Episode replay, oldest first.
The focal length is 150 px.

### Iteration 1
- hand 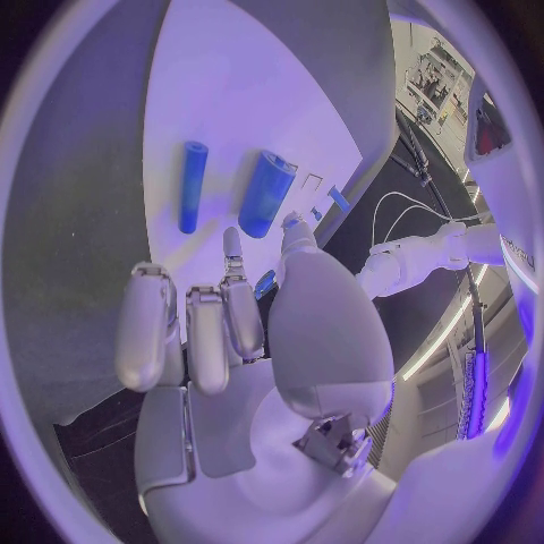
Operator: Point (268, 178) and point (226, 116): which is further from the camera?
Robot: Point (268, 178).
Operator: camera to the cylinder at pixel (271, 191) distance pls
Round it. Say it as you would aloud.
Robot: Four inches.
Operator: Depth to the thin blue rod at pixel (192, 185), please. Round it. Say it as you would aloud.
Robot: Three inches.
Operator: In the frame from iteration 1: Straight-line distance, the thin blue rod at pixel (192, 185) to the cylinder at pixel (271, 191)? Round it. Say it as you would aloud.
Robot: Two inches.
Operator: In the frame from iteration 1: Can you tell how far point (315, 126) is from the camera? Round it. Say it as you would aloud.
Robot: Five inches.

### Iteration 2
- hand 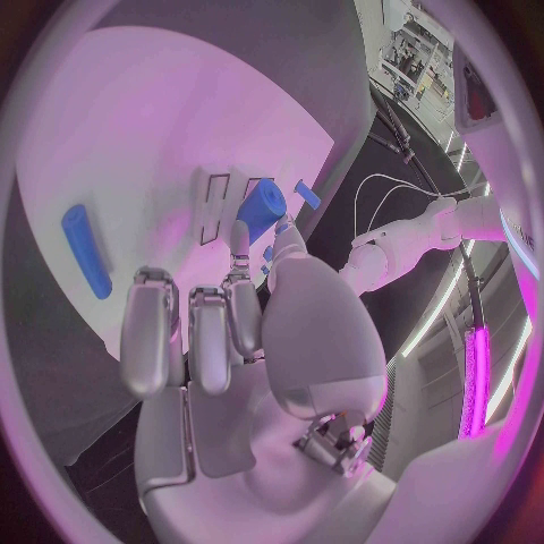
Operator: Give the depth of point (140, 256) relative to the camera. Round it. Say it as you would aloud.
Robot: Four inches.
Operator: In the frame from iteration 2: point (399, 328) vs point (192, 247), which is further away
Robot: Point (399, 328).
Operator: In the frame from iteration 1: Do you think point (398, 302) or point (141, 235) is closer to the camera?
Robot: Point (141, 235).
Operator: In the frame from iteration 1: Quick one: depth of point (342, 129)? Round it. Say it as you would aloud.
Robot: Six inches.
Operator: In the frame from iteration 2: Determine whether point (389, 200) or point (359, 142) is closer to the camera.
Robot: Point (359, 142).
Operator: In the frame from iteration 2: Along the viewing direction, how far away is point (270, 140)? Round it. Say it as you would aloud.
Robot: Five inches.
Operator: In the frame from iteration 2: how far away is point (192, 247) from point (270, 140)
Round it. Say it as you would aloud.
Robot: Four inches.
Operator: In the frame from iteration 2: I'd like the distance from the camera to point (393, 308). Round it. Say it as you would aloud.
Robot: Thirty-one inches.
